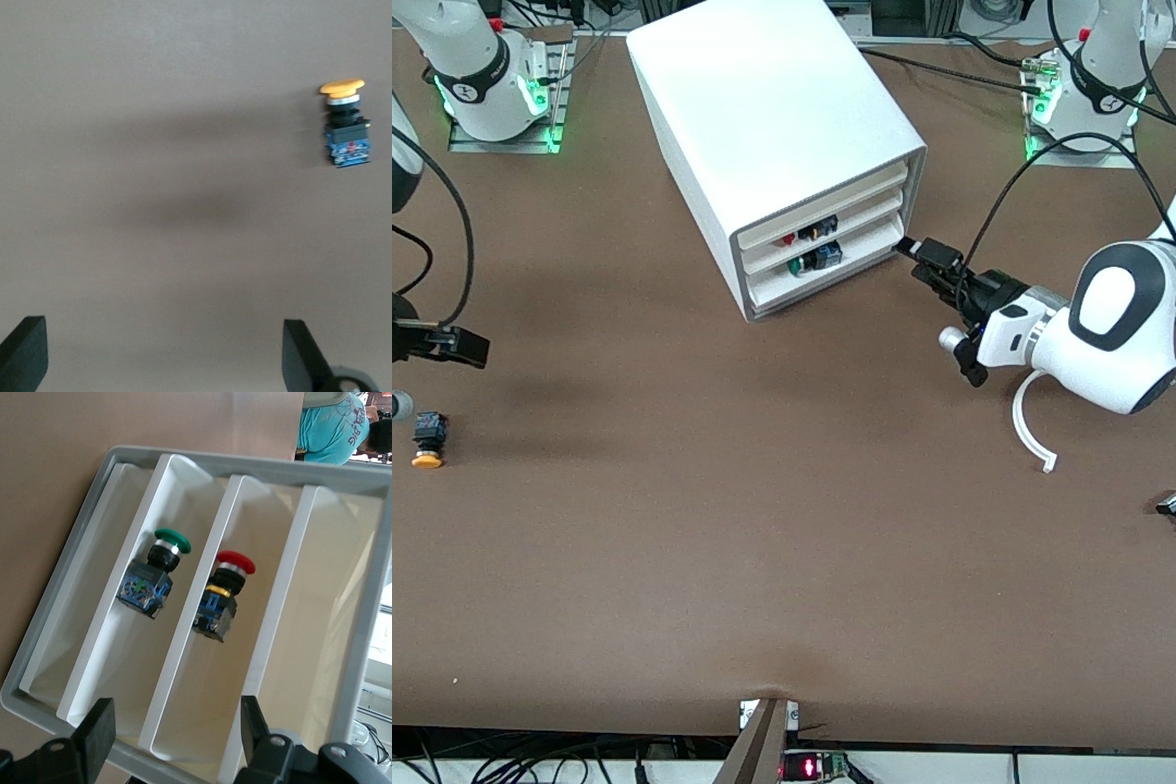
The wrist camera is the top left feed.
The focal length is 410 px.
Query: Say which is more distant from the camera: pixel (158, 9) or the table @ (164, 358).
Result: table @ (164, 358)
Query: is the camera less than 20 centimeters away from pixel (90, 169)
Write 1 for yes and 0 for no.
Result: 0
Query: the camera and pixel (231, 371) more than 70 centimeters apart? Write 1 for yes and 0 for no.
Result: 0
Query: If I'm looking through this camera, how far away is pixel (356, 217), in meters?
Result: 0.438
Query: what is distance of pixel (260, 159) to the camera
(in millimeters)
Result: 419
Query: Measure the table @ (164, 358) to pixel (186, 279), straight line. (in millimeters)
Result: 114
